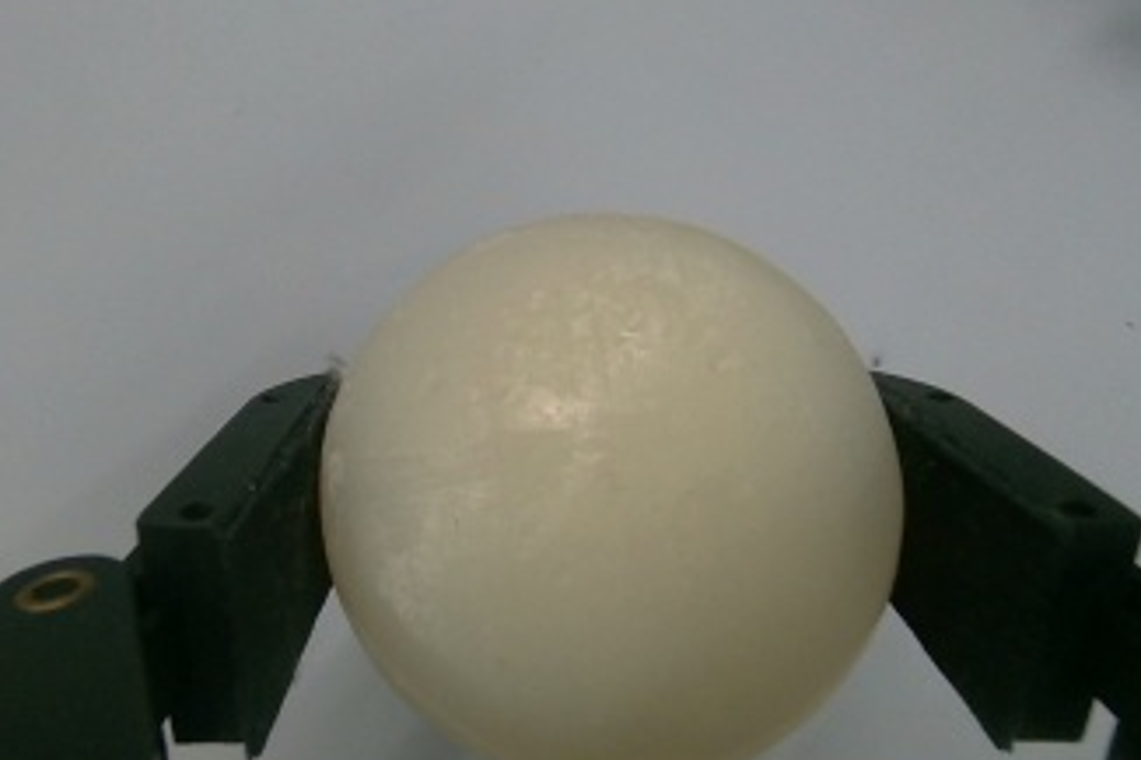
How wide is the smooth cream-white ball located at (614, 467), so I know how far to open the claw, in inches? 2.4 in
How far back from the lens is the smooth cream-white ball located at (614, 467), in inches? 2.9 in
